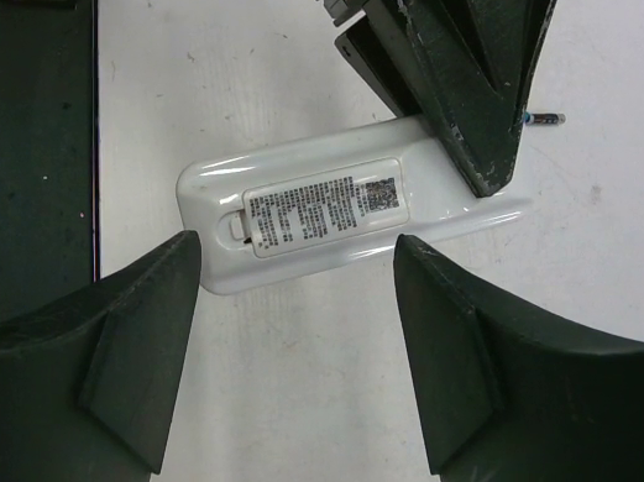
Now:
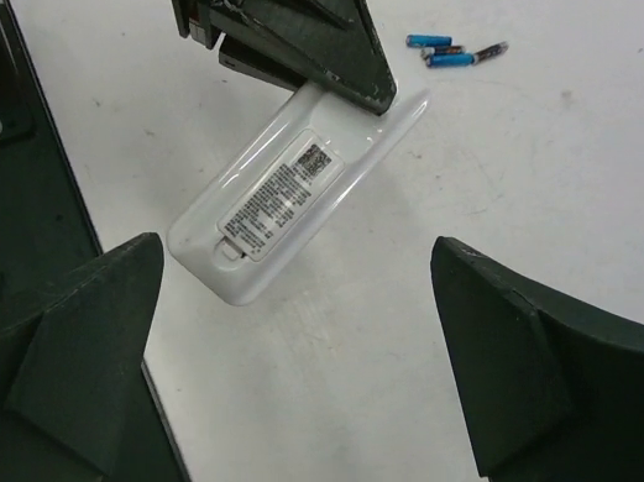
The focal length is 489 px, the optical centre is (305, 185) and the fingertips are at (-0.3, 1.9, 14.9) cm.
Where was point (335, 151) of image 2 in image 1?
[408, 200]
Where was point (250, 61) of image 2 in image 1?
[369, 59]
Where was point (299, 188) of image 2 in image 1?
[349, 212]
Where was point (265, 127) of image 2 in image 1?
[348, 131]
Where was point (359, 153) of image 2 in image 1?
[429, 218]
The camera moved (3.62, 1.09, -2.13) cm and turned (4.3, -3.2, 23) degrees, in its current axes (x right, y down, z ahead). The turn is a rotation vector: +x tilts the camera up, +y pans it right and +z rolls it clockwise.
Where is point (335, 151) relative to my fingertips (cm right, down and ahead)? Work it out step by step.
Same point in image 1: (408, 200)
Lens distortion: small
Corrected for the turn = (408, 200) rotated by (-4.3, 3.2, -23) degrees = (441, 189)
Shift in x = 441 - 335 = 106 px
Pixels from centre = 441 - 305 = 136 px
Depth = (focal length * move right - pixels from centre * move ahead) / shift = (489 * 3.62 - 136 * (-2.13)) / 106 = (1770.18 - (-289.68)) / 106 = 2059.86 / 106 = 19.4 cm
Right of the camera = (x - centre x) * depth / focal length = (335 - 305) * 19.4 / 489 = 1.2 cm
Down from the camera = (y - centre y) * depth / focal length = (151 - 185) * 19.4 / 489 = -1.3 cm
Offset = (right, down, depth) - fingertips = (1.2, -1.3, 19.4) - (-0.3, 1.9, 14.9) = (1.5, -3.2, 4.5) cm
Between the fingers? no
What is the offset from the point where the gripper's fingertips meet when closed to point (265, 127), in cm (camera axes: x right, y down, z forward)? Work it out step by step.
Same point in image 1: (348, 131)
Lens distortion: small
Corrected for the turn = (348, 131) rotated by (-4.3, 3.2, -23) degrees = (357, 149)
Shift in x = 357 - 265 = 92 px
Pixels from centre = 357 - 305 = 52 px
Depth = (focal length * move right - pixels from centre * move ahead) / shift = (489 * 3.62 - 52 * (-2.13)) / 92 = (1770.18 - (-110.76)) / 92 = 1880.94 / 92 = 20.4 cm
Right of the camera = (x - centre x) * depth / focal length = (265 - 305) * 20.4 / 489 = -1.7 cm
Down from the camera = (y - centre y) * depth / focal length = (127 - 185) * 20.4 / 489 = -2.4 cm
Offset = (right, down, depth) - fingertips = (-1.7, -2.4, 20.4) - (-0.3, 1.9, 14.9) = (-1.4, -4.3, 5.5) cm
Between the fingers? no
